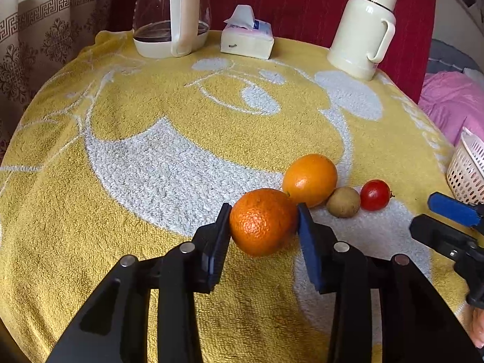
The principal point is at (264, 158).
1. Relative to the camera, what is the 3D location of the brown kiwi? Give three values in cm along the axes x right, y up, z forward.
[5.9, -3.4, 14.3]
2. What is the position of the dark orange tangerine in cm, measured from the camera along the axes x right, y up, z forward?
[0.0, -3.4, 9.5]
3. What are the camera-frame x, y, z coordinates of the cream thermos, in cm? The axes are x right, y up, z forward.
[21.1, 26.3, 32.9]
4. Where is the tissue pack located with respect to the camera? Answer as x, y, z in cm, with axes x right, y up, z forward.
[-2.7, 20.8, 31.4]
